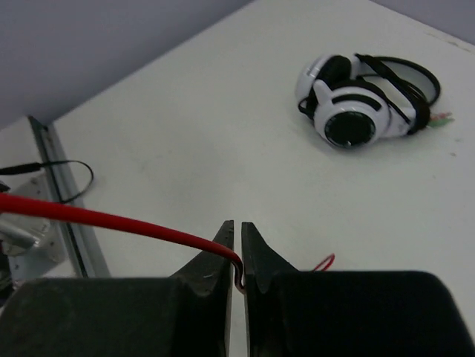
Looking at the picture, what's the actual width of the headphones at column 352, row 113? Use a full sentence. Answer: The real-world width of the headphones at column 352, row 113 is close to 19.3 centimetres.
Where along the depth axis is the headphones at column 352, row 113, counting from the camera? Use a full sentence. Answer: From where the picture was taken, the headphones at column 352, row 113 is about 37.1 centimetres away.
